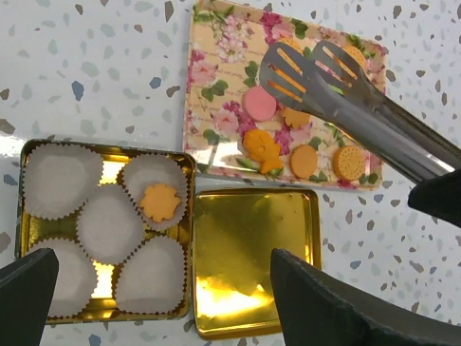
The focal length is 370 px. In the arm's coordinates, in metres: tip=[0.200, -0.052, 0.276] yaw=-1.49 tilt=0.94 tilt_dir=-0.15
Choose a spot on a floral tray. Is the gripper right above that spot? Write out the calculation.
Floral tray: pixel (231, 34)
Spot straight below the gripper: (102, 231)
Gap right in the image ≈ 0.157 m
Gap up in the image ≈ 0.241 m
Image right, in the arm's axes = (cos(yaw), sin(yaw)) = (cos(-1.49), sin(-1.49)) = (0.081, -0.997)
Image up, in the arm's axes = (-sin(yaw), cos(yaw)) = (0.997, 0.081)
Move = gap right · image right + gap up · image up = 0.157 · (0.081, -0.997) + 0.241 · (0.997, 0.081) = (0.253, -0.137) m
Target = tip + move = (0.200, -0.052) + (0.253, -0.137) = (0.453, -0.189) m
Length of the move = √(0.253² + (-0.137)²) = 0.288 m
Lined up (within 0.02 m)? 0.288 ≥ 0.02, so no
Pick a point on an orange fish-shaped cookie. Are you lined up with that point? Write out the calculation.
Orange fish-shaped cookie: pixel (262, 148)
Spot straight below the gripper: (102, 231)
Gap right in the image ≈ 0.192 m
Gap up in the image ≈ 0.098 m
Image right, in the arm's axes = (cos(yaw), sin(yaw)) = (cos(-1.49), sin(-1.49)) = (0.081, -0.997)
Image up, in the arm's axes = (-sin(yaw), cos(yaw)) = (0.997, 0.081)
Move = gap right · image right + gap up · image up = 0.192 · (0.081, -0.997) + 0.098 · (0.997, 0.081) = (0.113, -0.183) m
Target = tip + move = (0.200, -0.052) + (0.113, -0.183) = (0.313, -0.235) m
Length of the move = √(0.113² + (-0.183)²) = 0.215 m
Lined up (within 0.02 m)? 0.215 ≥ 0.02, so no
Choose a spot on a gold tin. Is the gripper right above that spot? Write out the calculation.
Gold tin: pixel (240, 223)
Spot straight below the gripper: (102, 231)
Gap right in the image ≈ 0.169 m
Gap up in the image ≈ 0.006 m
Image right, in the arm's axes = (cos(yaw), sin(yaw)) = (cos(-1.49), sin(-1.49)) = (0.081, -0.997)
Image up, in the arm's axes = (-sin(yaw), cos(yaw)) = (0.997, 0.081)
Move = gap right · image right + gap up · image up = 0.169 · (0.081, -0.997) + 0.006 · (0.997, 0.081) = (0.020, -0.168) m
Target = tip + move = (0.200, -0.052) + (0.020, -0.168) = (0.220, -0.220) m
Length of the move = √(0.020² + (-0.168)²) = 0.169 m
Lined up (within 0.02 m)? 0.169 ≥ 0.02, so no
